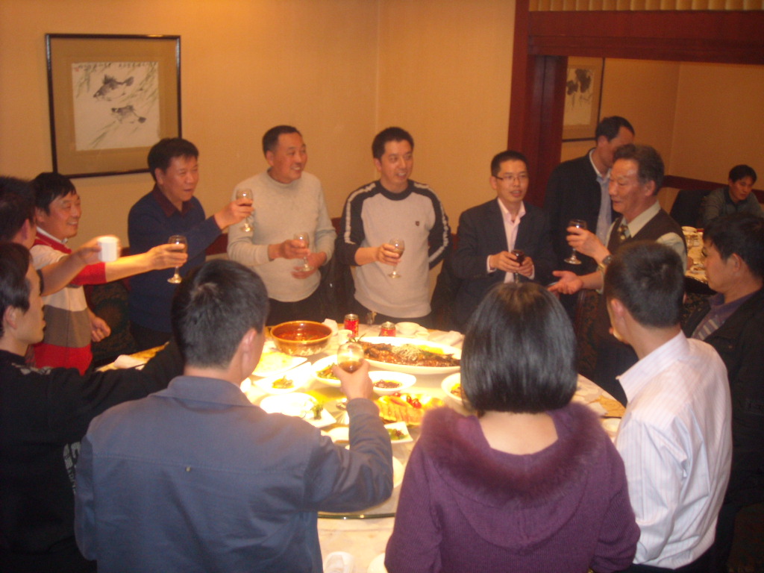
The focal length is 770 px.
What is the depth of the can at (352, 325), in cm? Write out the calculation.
Edge pixels: (352, 313), (350, 337)
True size: about 11.1 cm
Size in the image = sqrt((352 - 350)^2 + (337 - 313)^2) = 24 px
Depth = focal length * true size / size in the image = 770 * 11.1 / 24 = 356.1 cm
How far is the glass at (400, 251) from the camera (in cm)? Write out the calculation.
Edge pixels: (397, 238), (396, 278)
True size: about 16.9 cm
Size in the image = sqrt((397 - 396)^2 + (278 - 238)^2) = 40 px
Depth = focal length * true size / size in the image = 770 * 16.9 / 40 = 325.3 cm
